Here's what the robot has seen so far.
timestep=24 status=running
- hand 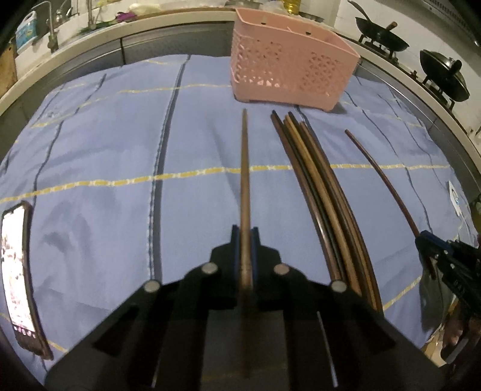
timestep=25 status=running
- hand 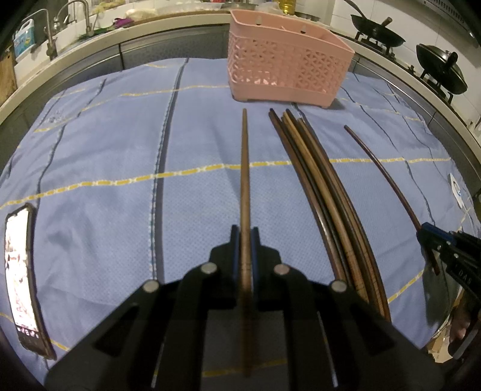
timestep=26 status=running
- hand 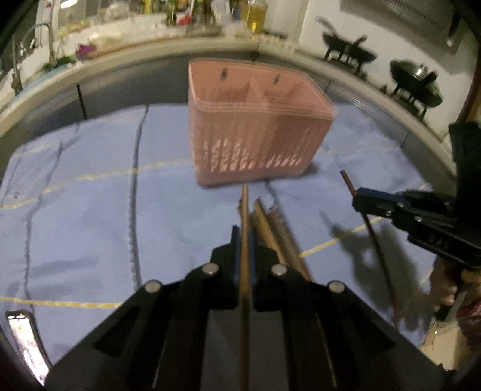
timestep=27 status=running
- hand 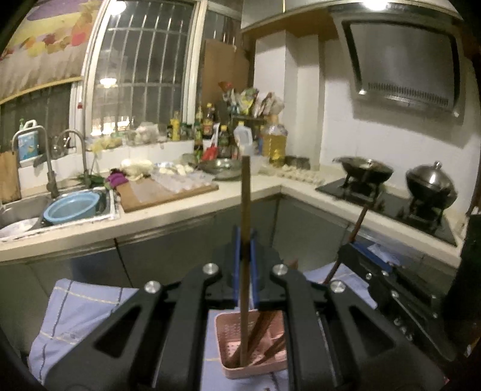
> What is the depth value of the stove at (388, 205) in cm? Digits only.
66.8
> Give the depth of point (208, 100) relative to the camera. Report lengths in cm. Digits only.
114.1
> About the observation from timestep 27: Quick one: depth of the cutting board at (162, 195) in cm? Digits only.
62.4
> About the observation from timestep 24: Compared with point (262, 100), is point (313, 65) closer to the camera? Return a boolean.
true
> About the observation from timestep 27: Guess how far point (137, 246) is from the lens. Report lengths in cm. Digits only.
50.3
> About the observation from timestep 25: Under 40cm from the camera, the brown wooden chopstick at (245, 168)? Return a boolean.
true
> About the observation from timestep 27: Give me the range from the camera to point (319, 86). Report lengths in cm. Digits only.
103.2
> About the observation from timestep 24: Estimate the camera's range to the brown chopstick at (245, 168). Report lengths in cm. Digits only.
15.5
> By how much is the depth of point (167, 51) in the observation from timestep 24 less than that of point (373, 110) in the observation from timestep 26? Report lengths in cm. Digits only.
8.9
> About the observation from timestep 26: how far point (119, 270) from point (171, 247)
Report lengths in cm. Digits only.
5.8
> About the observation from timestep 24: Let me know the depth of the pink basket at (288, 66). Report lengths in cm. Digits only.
17.8
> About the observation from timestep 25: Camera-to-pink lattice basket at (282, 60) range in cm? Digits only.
17.6
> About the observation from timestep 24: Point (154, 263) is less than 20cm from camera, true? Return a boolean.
true
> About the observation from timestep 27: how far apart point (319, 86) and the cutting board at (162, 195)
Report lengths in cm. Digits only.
114.8
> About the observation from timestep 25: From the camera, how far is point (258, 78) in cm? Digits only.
19.5
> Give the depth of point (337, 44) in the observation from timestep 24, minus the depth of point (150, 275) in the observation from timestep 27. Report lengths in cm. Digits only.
-36.3
